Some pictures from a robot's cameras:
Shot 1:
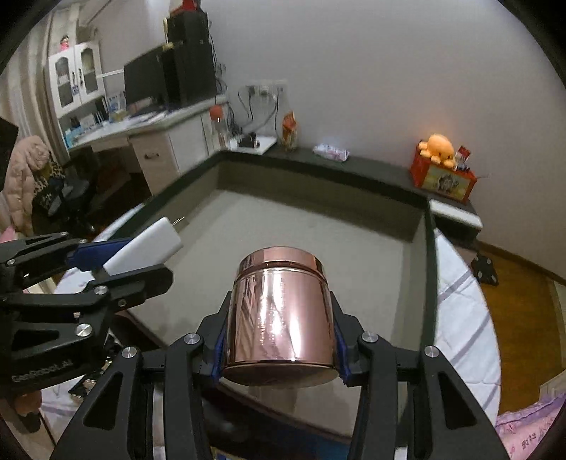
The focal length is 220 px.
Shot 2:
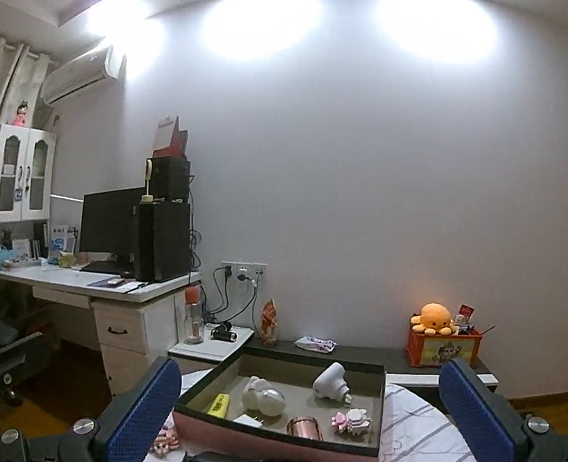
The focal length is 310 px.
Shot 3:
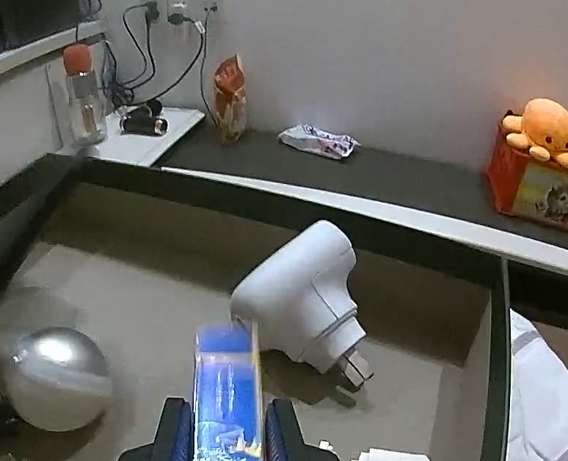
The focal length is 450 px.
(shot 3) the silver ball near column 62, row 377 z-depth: 0.141 m
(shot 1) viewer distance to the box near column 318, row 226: 0.241 m
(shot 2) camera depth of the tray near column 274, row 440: 0.300 m
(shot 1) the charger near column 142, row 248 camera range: 0.101 m
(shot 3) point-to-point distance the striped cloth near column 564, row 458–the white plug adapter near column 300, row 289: 0.153 m
